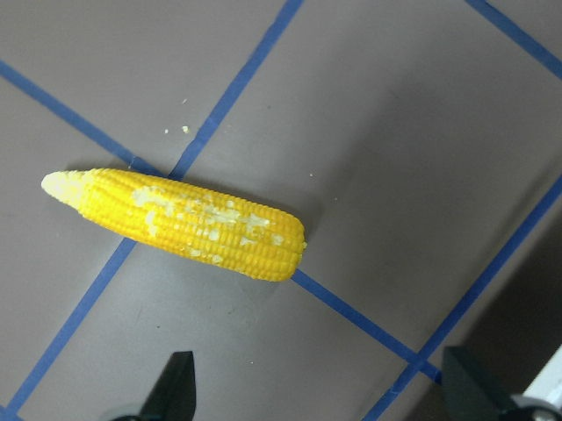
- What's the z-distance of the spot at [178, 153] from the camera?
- 30.4 centimeters
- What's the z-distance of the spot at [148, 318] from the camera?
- 32.3 centimeters
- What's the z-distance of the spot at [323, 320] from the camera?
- 32.4 centimeters
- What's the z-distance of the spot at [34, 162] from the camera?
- 30.4 centimeters
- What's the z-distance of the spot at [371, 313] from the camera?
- 32.4 centimeters
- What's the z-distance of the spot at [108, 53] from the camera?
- 29.2 centimeters
